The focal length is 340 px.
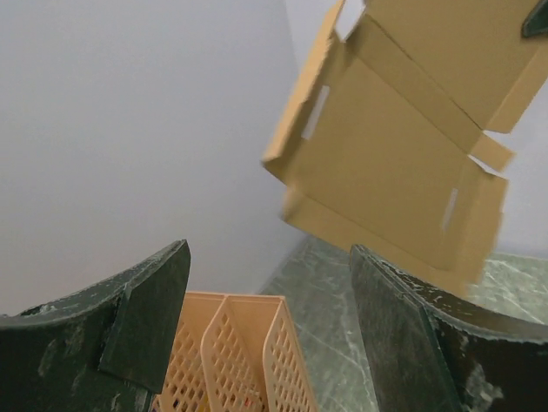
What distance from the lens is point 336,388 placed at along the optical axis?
1.945ft

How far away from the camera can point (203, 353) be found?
1.307ft

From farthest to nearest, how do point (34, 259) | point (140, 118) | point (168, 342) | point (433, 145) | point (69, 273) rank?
1. point (140, 118)
2. point (69, 273)
3. point (34, 259)
4. point (433, 145)
5. point (168, 342)

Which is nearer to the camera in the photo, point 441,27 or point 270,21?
point 441,27

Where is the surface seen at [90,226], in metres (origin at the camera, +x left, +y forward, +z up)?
(0.290, 0.534, -0.033)

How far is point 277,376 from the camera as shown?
403mm

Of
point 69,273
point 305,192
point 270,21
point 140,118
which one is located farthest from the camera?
point 270,21

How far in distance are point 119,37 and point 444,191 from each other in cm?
53.0

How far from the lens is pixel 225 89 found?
2.375ft

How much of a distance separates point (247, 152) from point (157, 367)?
2.329 ft

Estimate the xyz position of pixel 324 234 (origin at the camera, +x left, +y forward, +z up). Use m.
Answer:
(-0.044, 0.292, -0.025)

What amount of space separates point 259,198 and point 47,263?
1.561 ft

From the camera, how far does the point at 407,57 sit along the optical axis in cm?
30.2

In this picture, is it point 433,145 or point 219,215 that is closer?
point 433,145

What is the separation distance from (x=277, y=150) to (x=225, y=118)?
513 millimetres

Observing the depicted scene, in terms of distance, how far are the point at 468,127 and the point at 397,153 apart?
96mm

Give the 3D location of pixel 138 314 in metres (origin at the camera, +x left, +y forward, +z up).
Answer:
(0.039, 0.098, -0.031)

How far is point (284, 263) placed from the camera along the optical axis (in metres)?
0.941

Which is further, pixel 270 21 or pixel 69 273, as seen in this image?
pixel 270 21

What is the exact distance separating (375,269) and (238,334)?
0.410 m

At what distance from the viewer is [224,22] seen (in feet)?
2.304

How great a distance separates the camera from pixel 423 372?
0.257ft

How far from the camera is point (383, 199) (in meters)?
0.324
